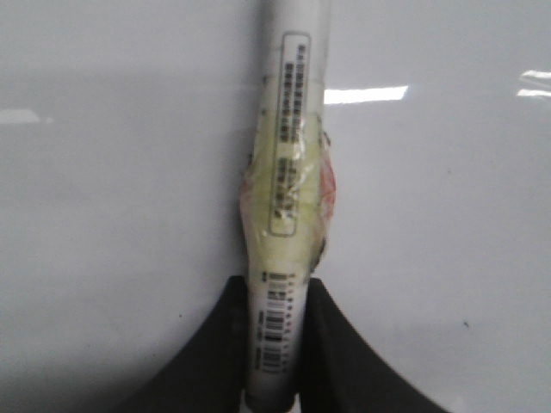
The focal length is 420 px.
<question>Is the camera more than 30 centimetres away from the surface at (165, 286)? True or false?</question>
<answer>false</answer>
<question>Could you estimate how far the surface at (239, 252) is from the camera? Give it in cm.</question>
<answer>12.2</answer>
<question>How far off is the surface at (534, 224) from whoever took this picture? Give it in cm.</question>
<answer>12.7</answer>
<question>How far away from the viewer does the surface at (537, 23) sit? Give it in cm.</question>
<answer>11.8</answer>
